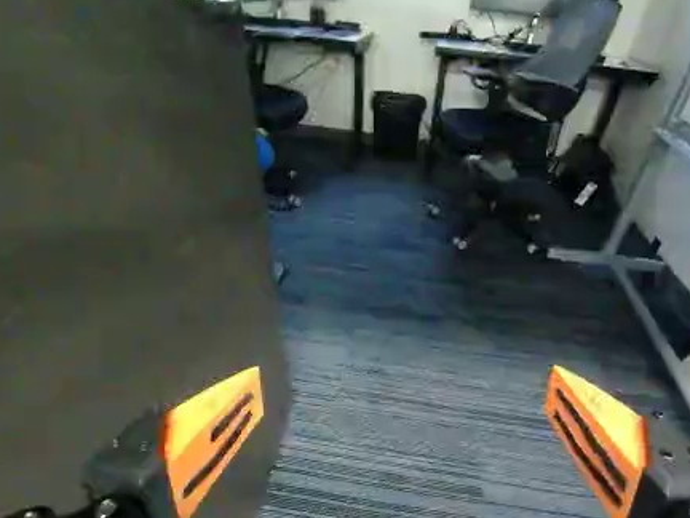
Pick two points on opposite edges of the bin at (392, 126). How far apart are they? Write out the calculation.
Real span ≈ 32.3 cm
Edges: (372, 126), (419, 126)
Apparent span = 419 - 372 = 47 px
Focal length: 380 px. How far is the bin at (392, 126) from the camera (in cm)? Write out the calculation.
Distance from the camera = focal length · real span / apparent span = 380 · 32.3 / 47 = 261.1 cm
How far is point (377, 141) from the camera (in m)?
2.742
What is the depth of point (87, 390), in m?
0.336
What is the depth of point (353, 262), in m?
1.714
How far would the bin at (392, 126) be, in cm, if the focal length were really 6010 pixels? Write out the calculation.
Distance from the camera = focal length · real span / apparent span = 6010 · 32.3 / 47 = 4130.3 cm
